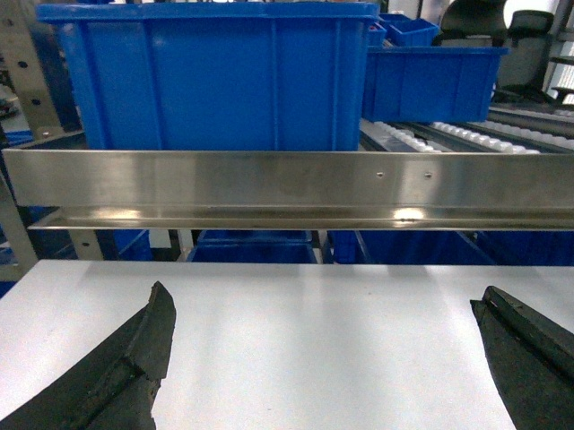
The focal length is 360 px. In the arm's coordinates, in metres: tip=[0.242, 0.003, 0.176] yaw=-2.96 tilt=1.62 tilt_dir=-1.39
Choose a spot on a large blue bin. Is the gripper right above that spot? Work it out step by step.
Large blue bin: at (216, 75)
Where the gripper would land: below the image
Gap right in the image: about -0.096 m
Gap up in the image: about 0.346 m
Image right, in the arm's axes = (cos(yaw), sin(yaw)) = (cos(-2.96), sin(-2.96)) = (-0.984, -0.181)
Image up, in the arm's axes = (-sin(yaw), cos(yaw)) = (0.181, -0.984)
Move = gap right * image right + gap up * image up = -0.096 * (-0.984, -0.181) + 0.346 * (0.181, -0.984) = (0.157, -0.323) m
Target = tip + move = (0.242, 0.003) + (0.157, -0.323) = (0.399, -0.320) m
Distance to move = sqrt(0.157^2 + (-0.323)^2) = 0.359 m
Lined up (within 0.02 m)? 0.359 >= 0.02, so no
